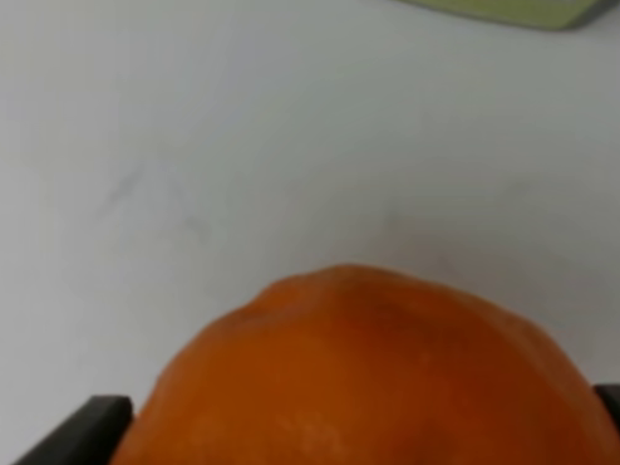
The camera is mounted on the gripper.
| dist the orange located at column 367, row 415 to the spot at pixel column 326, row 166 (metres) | 0.101 |
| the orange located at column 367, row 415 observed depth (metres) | 0.081 |
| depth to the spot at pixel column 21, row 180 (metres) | 0.181 |
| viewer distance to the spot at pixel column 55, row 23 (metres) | 0.178 |
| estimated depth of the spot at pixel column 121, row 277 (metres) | 0.181 |
